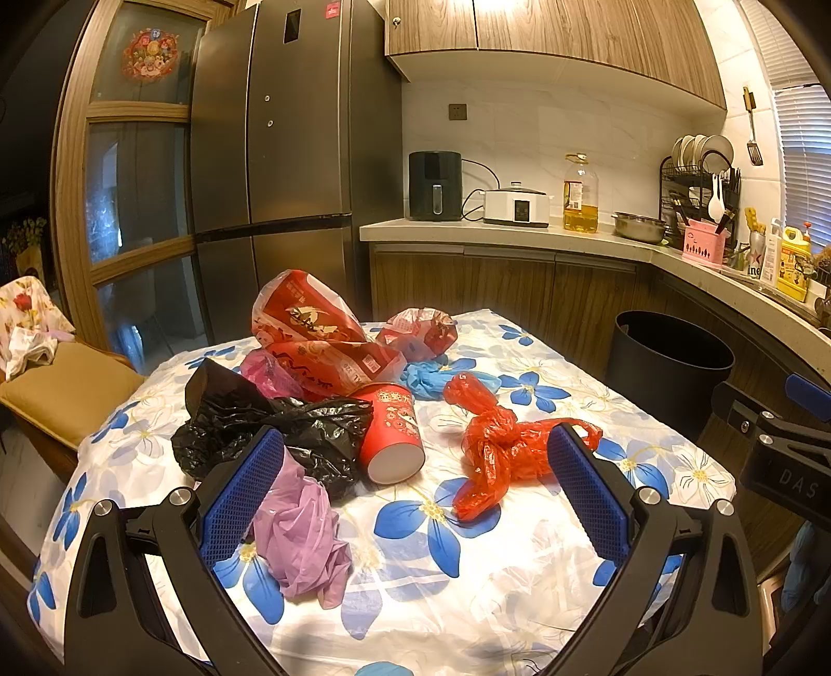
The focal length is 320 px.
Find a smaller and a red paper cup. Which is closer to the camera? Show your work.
Smaller: at (418, 328), depth ≈ 40.3 cm
Red paper cup: at (395, 432), depth ≈ 25.3 cm
Depths: 25.3 < 40.3
Closer: red paper cup
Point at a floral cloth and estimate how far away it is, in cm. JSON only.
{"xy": [520, 562], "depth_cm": 19.0}
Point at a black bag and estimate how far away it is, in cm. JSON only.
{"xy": [324, 436], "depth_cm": 24.1}
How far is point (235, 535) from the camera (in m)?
0.067
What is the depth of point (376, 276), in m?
1.083
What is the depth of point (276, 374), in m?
0.281
